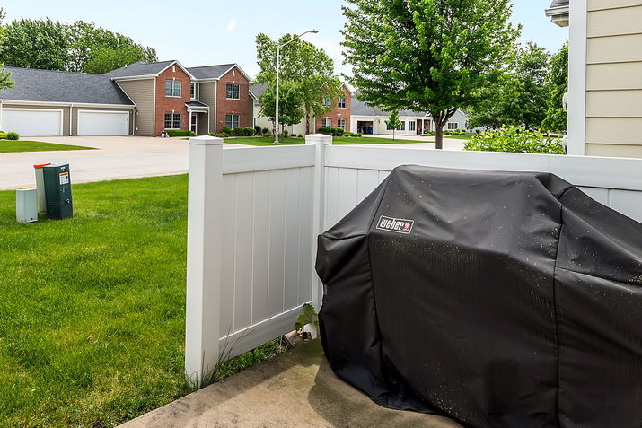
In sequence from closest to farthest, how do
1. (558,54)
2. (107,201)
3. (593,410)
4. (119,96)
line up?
(593,410)
(107,201)
(558,54)
(119,96)

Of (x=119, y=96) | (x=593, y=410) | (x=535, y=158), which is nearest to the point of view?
(x=593, y=410)

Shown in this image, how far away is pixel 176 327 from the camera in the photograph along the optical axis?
360 centimetres

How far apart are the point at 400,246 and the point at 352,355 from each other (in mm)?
712

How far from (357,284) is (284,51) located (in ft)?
104

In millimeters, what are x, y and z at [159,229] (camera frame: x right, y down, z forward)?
(-2037, 137, 6620)

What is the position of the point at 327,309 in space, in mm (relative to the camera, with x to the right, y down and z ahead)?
(3, 418, 2725)

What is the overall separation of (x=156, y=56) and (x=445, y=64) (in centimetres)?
4847

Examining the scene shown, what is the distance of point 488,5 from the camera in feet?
48.1

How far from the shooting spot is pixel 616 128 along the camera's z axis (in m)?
3.64

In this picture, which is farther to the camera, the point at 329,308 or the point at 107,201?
the point at 107,201

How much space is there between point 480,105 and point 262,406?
14.3 metres

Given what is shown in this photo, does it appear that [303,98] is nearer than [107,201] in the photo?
No

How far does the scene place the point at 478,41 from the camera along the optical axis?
14635 mm

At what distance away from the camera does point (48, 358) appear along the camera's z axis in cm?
305

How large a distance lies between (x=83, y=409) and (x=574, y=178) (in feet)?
8.12

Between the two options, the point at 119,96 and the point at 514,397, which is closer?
the point at 514,397

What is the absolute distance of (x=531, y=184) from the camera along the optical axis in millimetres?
2269

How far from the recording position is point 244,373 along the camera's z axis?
303cm

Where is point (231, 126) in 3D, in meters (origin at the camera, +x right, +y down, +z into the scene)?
(-6.99, -6.92, 39.87)

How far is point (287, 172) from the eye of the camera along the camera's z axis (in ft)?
10.7

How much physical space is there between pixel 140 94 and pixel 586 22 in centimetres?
3607

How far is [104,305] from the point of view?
3.95 meters
